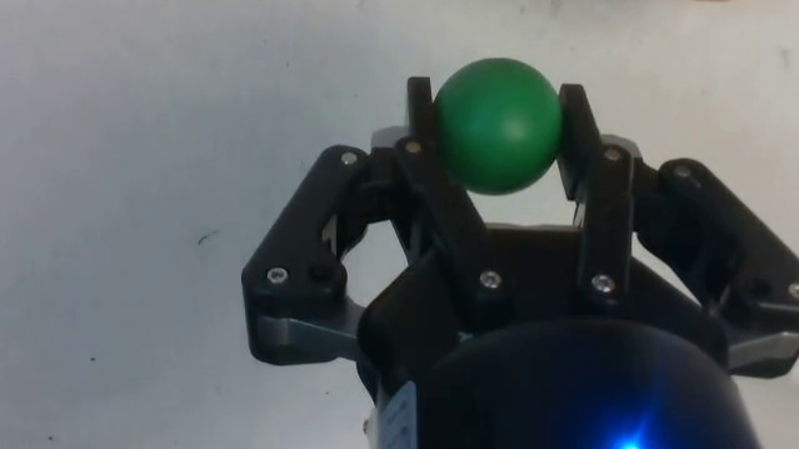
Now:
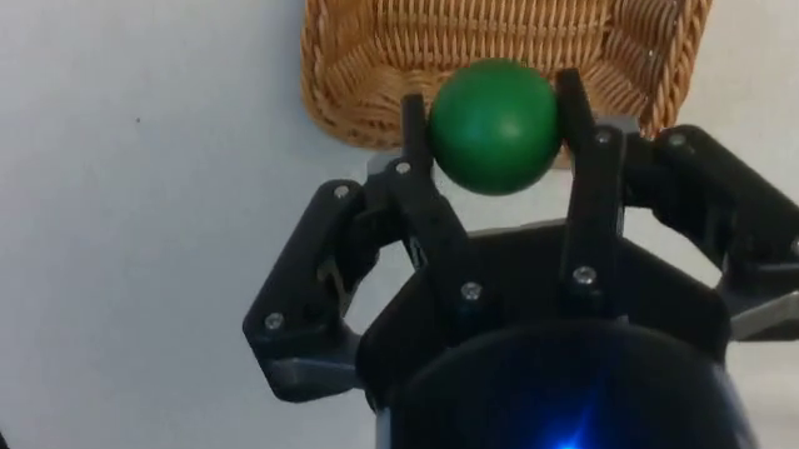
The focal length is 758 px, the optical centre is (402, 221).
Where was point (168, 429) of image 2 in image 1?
[46, 286]
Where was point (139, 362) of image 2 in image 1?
[28, 187]
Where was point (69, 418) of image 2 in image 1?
out of view
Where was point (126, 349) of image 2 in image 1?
[14, 166]
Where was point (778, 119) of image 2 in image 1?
out of view
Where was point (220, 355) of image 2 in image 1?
[137, 197]
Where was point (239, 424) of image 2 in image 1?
[140, 294]
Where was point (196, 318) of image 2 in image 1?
[117, 140]
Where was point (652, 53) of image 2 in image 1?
out of view
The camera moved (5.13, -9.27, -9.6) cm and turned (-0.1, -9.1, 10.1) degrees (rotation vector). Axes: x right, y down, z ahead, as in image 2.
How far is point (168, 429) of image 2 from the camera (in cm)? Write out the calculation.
Same point in image 1: (46, 286)
Lens distortion: small
Corrected for the turn = (46, 286) rotated by (0.1, 9.1, -10.1) degrees = (199, 329)
Disparity in y = 329 - 429 = -100 px
Pixels from centre = 329 - 221 = 108 px
Depth = (focal length * move down - pixels from centre * move ahead) / disparity = (758 * (-9.27) - 108 * (-9.6)) / (-100) = (-7026.66 - (-1036.8)) / (-100) = -5989.86 / (-100) = 59.9 cm
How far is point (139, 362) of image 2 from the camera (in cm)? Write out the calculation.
Same point in image 1: (28, 187)
Lens distortion: small
Corrected for the turn = (28, 187) rotated by (0.1, 9.1, -10.1) degrees = (167, 240)
Disparity in y = 240 - 362 = -122 px
Pixels from centre = 240 - 221 = 19 px
Depth = (focal length * move down - pixels from centre * move ahead) / disparity = (758 * (-9.27) - 19 * (-9.6)) / (-122) = (-7026.66 - (-182.4)) / (-122) = -6844.26 / (-122) = 56.1 cm
